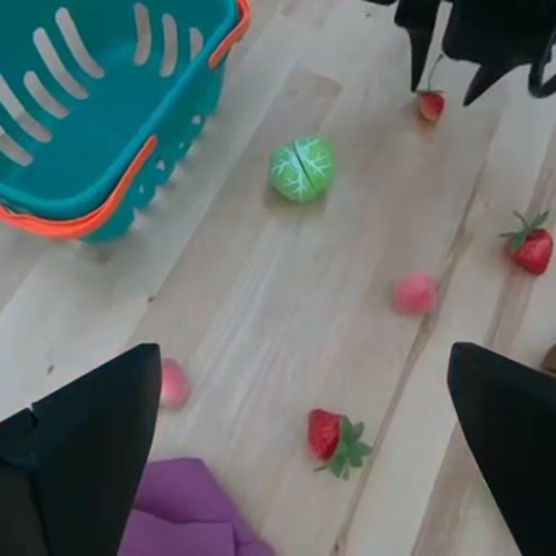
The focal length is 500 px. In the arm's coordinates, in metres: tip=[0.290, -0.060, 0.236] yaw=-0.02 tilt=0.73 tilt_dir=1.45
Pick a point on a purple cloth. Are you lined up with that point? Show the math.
Purple cloth: at (187, 522)
Where the gripper would land if lowered vertically: (250, 446)
Offset right in the image ≈ -0.039 m
Offset up in the image ≈ -0.046 m
Image right, in the arm's axes = (cos(yaw), sin(yaw)) = (cos(-0.02), sin(-0.02)) = (1.000, -0.020)
Image up, in the arm's axes = (-sin(yaw), cos(yaw)) = (0.020, 1.000)
Move = offset right × image right + offset up × image up = -0.039 × (1.000, -0.020) + (-0.046) × (0.020, 1.000) = (-0.040, -0.045) m
Target = tip + move = (0.290, -0.060) + (-0.040, -0.045) = (0.250, -0.105) m
Distance to move = √((-0.040)² + (-0.045)²) = 0.060 m
Lined up (within 0.02 m)? 0.060 ≥ 0.02, so no
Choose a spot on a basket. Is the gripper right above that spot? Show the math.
Basket: at (56, 101)
Where the gripper would land if lowered vertically: (250, 446)
Offset right in the image ≈ -0.169 m
Offset up in the image ≈ 0.281 m
Image right, in the arm's axes = (cos(yaw), sin(yaw)) = (cos(-0.02), sin(-0.02)) = (1.000, -0.020)
Image up, in the arm's axes = (-sin(yaw), cos(yaw)) = (0.020, 1.000)
Move = offset right × image right + offset up × image up = -0.169 × (1.000, -0.020) + 0.281 × (0.020, 1.000) = (-0.163, 0.284) m
Target = tip + move = (0.290, -0.060) + (-0.163, 0.284) = (0.127, 0.224) m
Distance to move = √((-0.163)² + 0.284²) = 0.327 m
Lined up (within 0.02 m)? 0.327 ≥ 0.02, so no
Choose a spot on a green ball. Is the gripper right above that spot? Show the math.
Green ball: at (300, 175)
Where the gripper would land if lowered vertically: (250, 446)
Offset right in the image ≈ 0.033 m
Offset up in the image ≈ 0.191 m
Image right, in the arm's axes = (cos(yaw), sin(yaw)) = (cos(-0.02), sin(-0.02)) = (1.000, -0.020)
Image up, in the arm's axes = (-sin(yaw), cos(yaw)) = (0.020, 1.000)
Move = offset right × image right + offset up × image up = 0.033 × (1.000, -0.020) + 0.191 × (0.020, 1.000) = (0.037, 0.190) m
Target = tip + move = (0.290, -0.060) + (0.037, 0.190) = (0.327, 0.130) m
Distance to move = √(0.037² + 0.190²) = 0.194 m
Lined up (within 0.02 m)? 0.194 ≥ 0.02, so no
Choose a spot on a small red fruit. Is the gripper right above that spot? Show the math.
Small red fruit: at (530, 241)
Where the gripper would land if lowered vertically: (250, 446)
Offset right in the image ≈ 0.209 m
Offset up in the image ≈ 0.145 m
Image right, in the arm's axes = (cos(yaw), sin(yaw)) = (cos(-0.02), sin(-0.02)) = (1.000, -0.020)
Image up, in the arm's axes = (-sin(yaw), cos(yaw)) = (0.020, 1.000)
Move = offset right × image right + offset up × image up = 0.209 × (1.000, -0.020) + 0.145 × (0.020, 1.000) = (0.212, 0.141) m
Target = tip + move = (0.290, -0.060) + (0.212, 0.141) = (0.502, 0.081) m
Distance to move = √(0.212² + 0.141²) = 0.255 m
Lined up (within 0.02 m)? 0.255 ≥ 0.02, so no
